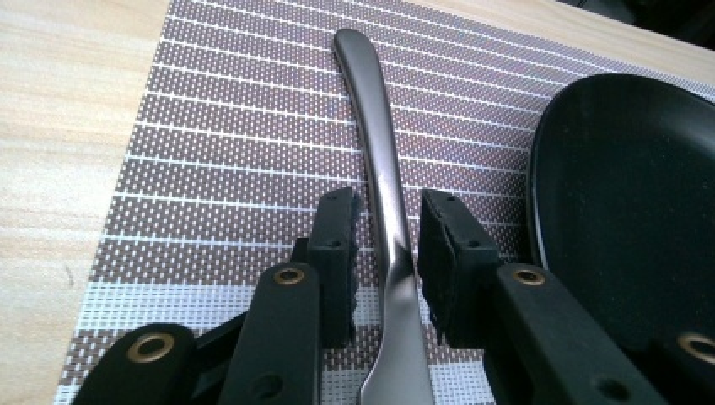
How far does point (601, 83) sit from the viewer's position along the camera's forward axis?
6.39 inches

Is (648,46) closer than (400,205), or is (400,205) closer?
(400,205)

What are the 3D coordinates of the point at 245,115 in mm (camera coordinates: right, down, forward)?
(-39, -31, 128)

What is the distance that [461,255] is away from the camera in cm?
7.3

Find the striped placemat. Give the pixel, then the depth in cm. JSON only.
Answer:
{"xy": [235, 134], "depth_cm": 12.3}

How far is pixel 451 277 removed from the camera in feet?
0.250

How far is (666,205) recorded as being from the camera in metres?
0.164

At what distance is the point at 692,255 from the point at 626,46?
17.3 centimetres

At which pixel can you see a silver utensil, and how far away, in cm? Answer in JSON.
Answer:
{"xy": [371, 102], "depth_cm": 13.9}

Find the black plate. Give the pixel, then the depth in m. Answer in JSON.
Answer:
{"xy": [623, 210], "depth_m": 0.153}

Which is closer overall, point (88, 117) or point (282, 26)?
point (88, 117)

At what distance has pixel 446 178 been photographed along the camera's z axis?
0.472 ft

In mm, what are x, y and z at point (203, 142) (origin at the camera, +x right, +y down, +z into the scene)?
(-50, -19, 118)

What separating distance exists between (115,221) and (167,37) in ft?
0.243

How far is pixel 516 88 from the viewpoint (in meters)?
0.188

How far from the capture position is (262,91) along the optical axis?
135 millimetres

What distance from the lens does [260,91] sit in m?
0.135

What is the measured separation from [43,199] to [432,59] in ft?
0.523

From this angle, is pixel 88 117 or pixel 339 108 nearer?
pixel 88 117
